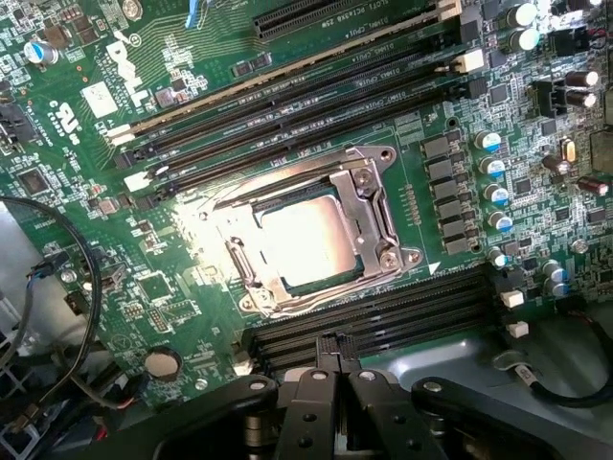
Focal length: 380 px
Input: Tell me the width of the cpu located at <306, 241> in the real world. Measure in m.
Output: Maybe 0.043 m.
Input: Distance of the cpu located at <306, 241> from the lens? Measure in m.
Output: The camera is 0.188 m from the cpu located at <306, 241>.
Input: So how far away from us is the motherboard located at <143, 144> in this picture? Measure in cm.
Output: About 17.7 cm from the camera.
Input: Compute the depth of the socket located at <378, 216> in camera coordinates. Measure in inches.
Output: I'd say 7.2 in.
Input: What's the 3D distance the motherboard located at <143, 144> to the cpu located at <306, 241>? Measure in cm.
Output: About 9.1 cm apart.
